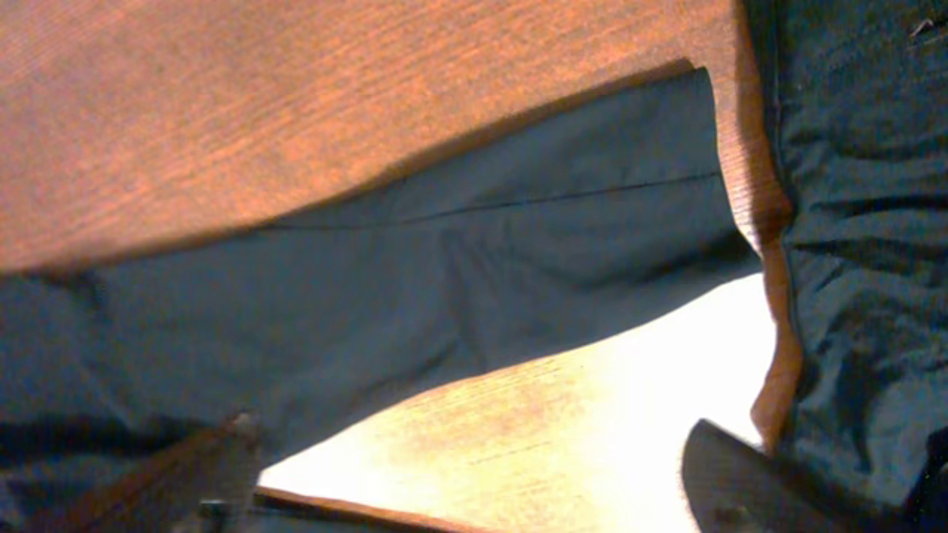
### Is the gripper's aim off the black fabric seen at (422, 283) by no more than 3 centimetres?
no

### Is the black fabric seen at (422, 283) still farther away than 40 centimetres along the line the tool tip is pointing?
no

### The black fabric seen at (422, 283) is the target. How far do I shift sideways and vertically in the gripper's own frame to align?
left 3.1 centimetres, down 6.6 centimetres

